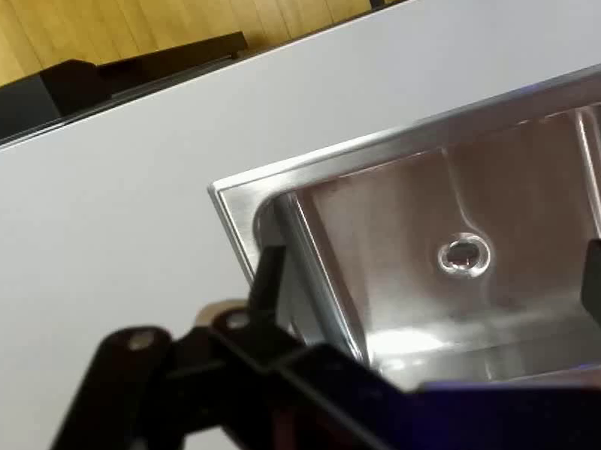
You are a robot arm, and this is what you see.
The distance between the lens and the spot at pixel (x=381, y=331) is 0.772 m.
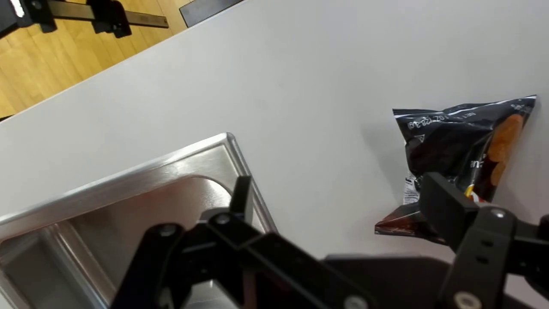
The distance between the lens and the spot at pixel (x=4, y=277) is 0.494 m.
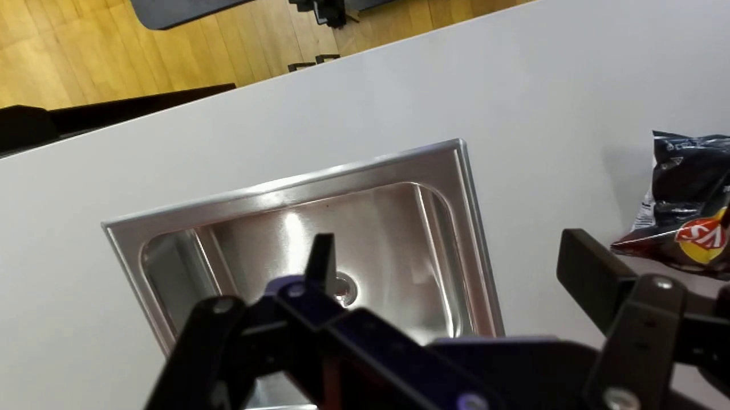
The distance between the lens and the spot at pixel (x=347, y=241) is 0.616 m.
